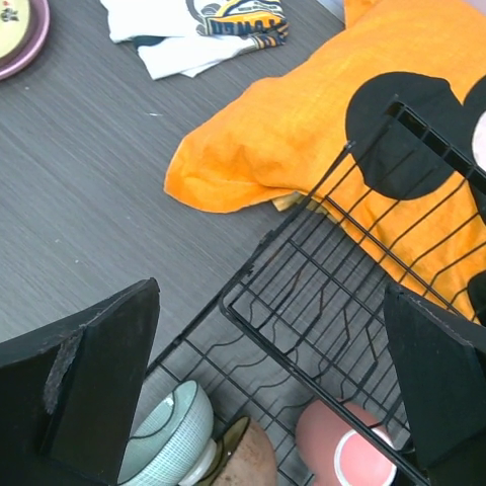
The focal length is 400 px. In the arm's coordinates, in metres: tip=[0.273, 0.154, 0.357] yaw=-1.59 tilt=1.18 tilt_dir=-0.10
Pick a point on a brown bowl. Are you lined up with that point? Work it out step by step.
Brown bowl: at (245, 460)
Going straight down, the gripper lands at: (242, 318)
Gap right in the picture ≈ 0.017 m
Gap up in the picture ≈ -0.104 m
Picture right, in the arm's axes = (cos(yaw), sin(yaw)) = (cos(-1.59), sin(-1.59)) = (-0.019, -1.000)
Picture up, in the arm's axes = (-sin(yaw), cos(yaw)) = (1.000, -0.019)
Move = gap right × picture right + gap up × picture up = 0.017 × (-0.019, -1.000) + (-0.104) × (1.000, -0.019) = (-0.104, -0.015) m
Goal = tip + move = (0.273, 0.154) + (-0.104, -0.015) = (0.169, 0.139) m
Length of the move = √((-0.104)² + (-0.015)²) = 0.105 m
Lined up (within 0.02 m)? 0.105 ≥ 0.02, so no
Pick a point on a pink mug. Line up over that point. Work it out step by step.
Pink mug: at (341, 460)
Going straight down, the gripper lands at: (242, 318)
Gap right in the picture ≈ 0.100 m
Gap up in the picture ≈ -0.107 m
Picture right, in the arm's axes = (cos(yaw), sin(yaw)) = (cos(-1.59), sin(-1.59)) = (-0.019, -1.000)
Picture up, in the arm's axes = (-sin(yaw), cos(yaw)) = (1.000, -0.019)
Move = gap right × picture right + gap up × picture up = 0.100 × (-0.019, -1.000) + (-0.107) × (1.000, -0.019) = (-0.109, -0.098) m
Goal = tip + move = (0.273, 0.154) + (-0.109, -0.098) = (0.164, 0.056) m
Length of the move = √((-0.109)² + (-0.098)²) = 0.147 m
Lined up to begin with (within 0.02 m)? 0.147 ≥ 0.02, so no
